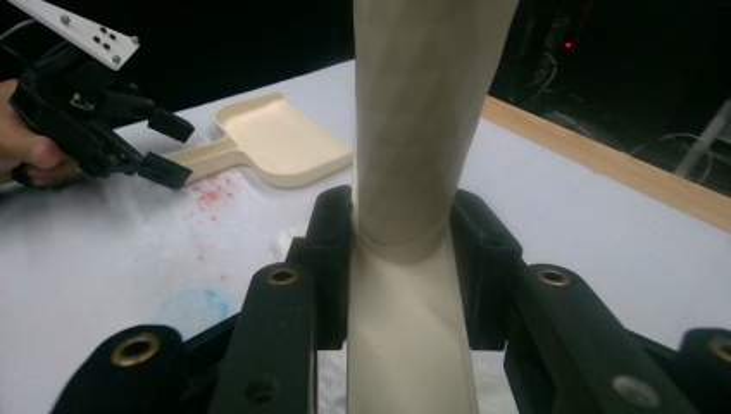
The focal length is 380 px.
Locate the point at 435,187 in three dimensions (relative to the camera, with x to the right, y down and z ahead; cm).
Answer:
(1.5, -0.4, 8.0)

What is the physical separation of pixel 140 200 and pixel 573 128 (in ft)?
5.947

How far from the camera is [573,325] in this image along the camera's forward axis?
0.059 m

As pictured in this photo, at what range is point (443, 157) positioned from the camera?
0.075 m

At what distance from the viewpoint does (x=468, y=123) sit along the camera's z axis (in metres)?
0.071

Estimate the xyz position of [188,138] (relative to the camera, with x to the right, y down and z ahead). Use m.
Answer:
(-0.200, -0.077, 0.423)

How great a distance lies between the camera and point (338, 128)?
0.443m

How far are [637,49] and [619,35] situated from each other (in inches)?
4.03

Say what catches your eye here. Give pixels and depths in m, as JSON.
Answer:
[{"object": "brush handle", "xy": [414, 130], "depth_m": 0.068}, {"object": "dustpan", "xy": [280, 142], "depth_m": 0.418}]

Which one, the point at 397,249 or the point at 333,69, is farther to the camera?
the point at 333,69

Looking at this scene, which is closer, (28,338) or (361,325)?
(361,325)

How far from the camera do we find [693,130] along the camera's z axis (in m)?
1.332

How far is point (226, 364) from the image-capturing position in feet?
0.170

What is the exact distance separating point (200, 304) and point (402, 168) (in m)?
0.236

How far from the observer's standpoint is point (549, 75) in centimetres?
171.6

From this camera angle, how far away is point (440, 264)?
0.284 feet

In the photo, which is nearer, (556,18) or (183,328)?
(183,328)

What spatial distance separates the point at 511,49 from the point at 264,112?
1437 mm
